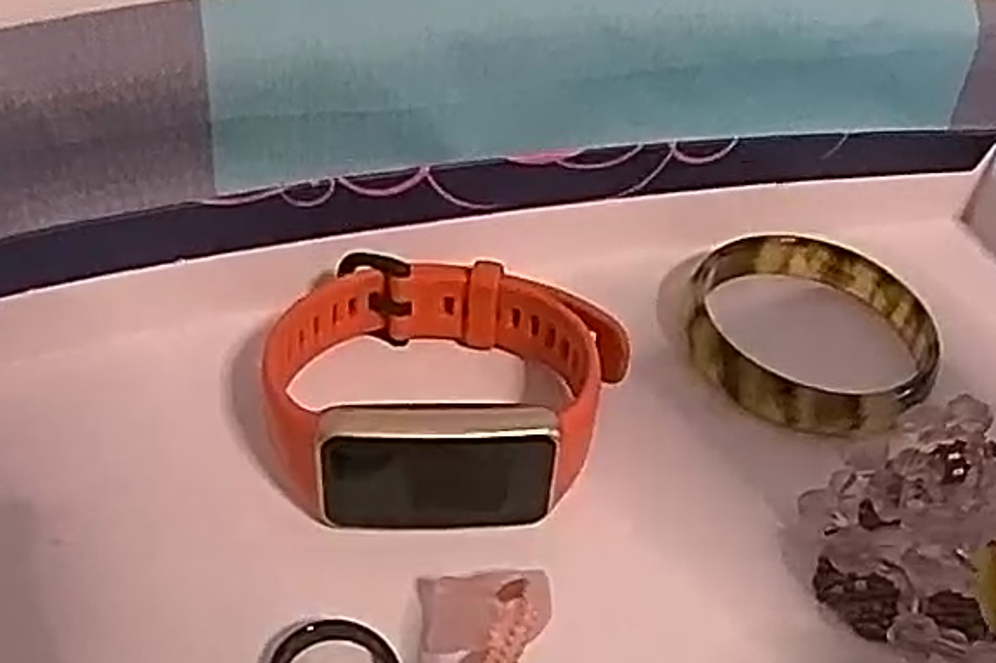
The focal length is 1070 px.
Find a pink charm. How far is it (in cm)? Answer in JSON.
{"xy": [492, 611], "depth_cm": 17.7}
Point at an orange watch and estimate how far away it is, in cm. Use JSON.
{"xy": [357, 463], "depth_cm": 17.8}
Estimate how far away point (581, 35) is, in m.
0.28
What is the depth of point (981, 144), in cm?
28.0
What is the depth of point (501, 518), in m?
0.19
